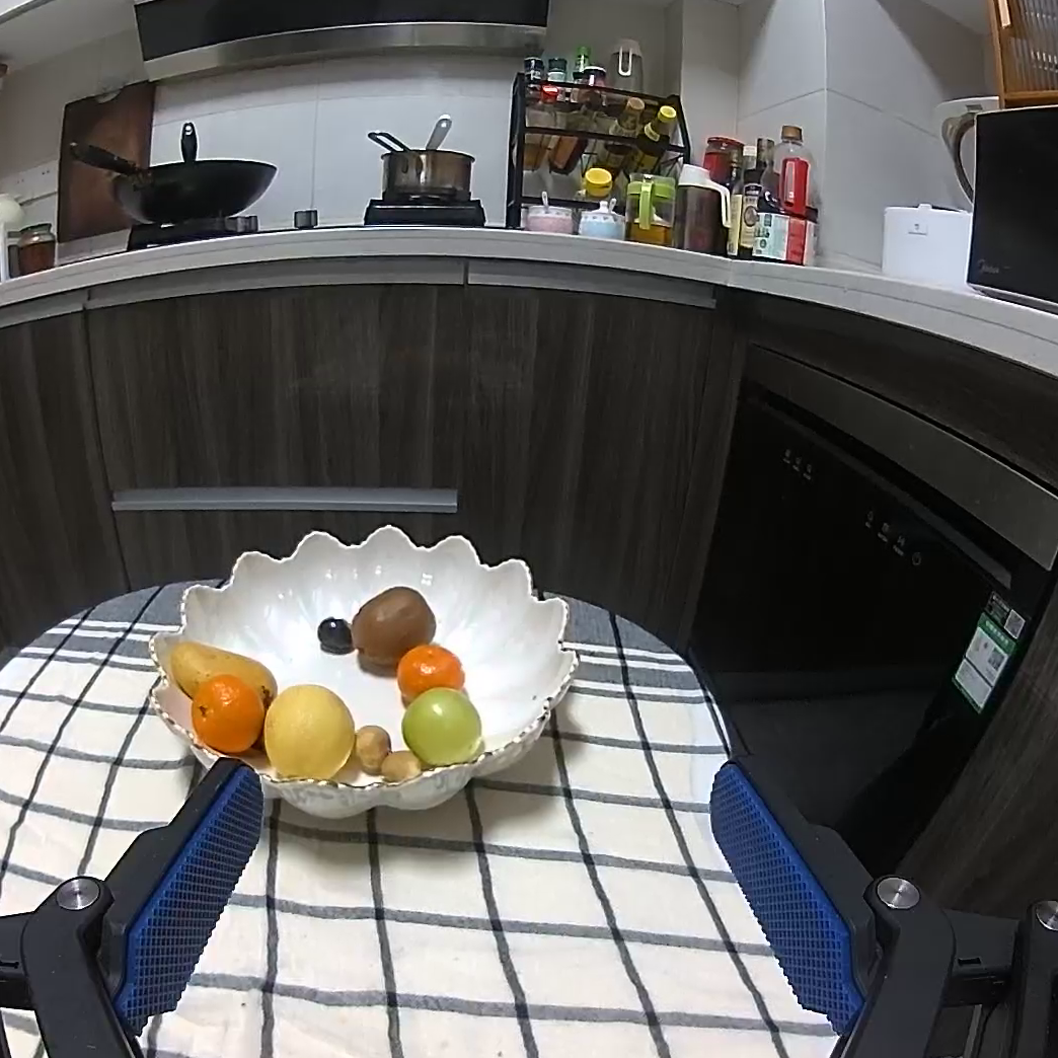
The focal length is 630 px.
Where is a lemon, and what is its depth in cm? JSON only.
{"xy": [308, 730], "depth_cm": 34.5}
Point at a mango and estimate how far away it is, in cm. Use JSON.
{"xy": [213, 667], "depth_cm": 38.4}
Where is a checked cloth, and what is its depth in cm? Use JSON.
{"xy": [476, 955], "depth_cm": 27.8}
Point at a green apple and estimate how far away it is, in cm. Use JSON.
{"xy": [443, 727], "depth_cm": 36.4}
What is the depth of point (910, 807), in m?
0.445
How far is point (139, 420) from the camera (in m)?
0.854
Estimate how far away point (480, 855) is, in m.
0.335
